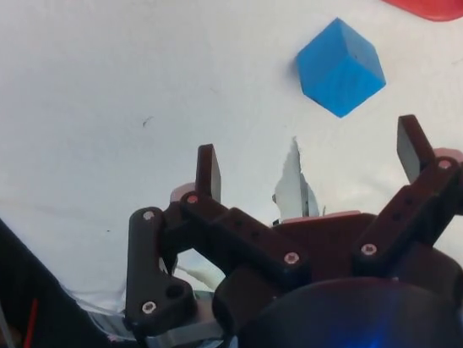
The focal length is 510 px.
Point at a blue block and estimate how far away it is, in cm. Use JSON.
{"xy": [341, 74], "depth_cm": 41.0}
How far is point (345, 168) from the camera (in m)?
0.584
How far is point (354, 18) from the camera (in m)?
0.429
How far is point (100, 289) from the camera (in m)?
0.813
